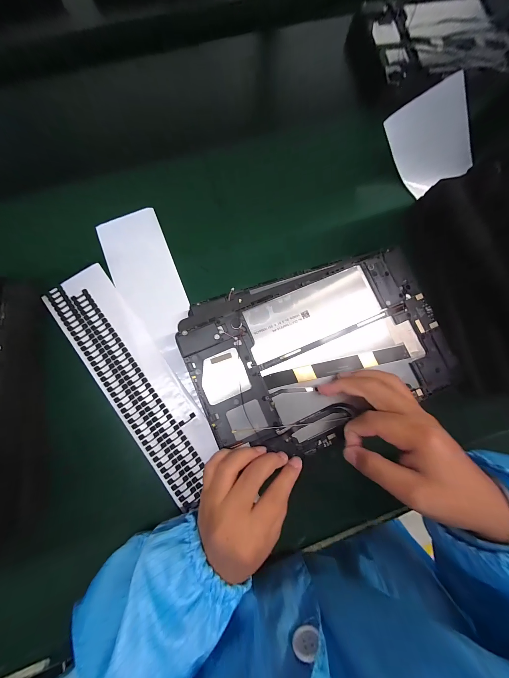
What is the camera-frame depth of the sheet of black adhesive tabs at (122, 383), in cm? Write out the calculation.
Edge pixels: (54, 287), (197, 503)
Actual span across the line of sight ≈ 28.8 cm
Span in pixels = √((197 - 54)² + (503 - 287)²) = 259 px
Focal length ≈ 240 px
Distance = focal length · actual span / span in pixels = 240 · 28.8 / 259 = 26.7 cm
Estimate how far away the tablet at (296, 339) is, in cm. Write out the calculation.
Edge pixels: (199, 400), (430, 307)
Actual span across the line of sight ≈ 23.9 cm
Span in pixels = √((430 - 199)² + (400 - 307)²) = 249 px
Distance = focal length · actual span / span in pixels = 240 · 23.9 / 249 = 23.0 cm
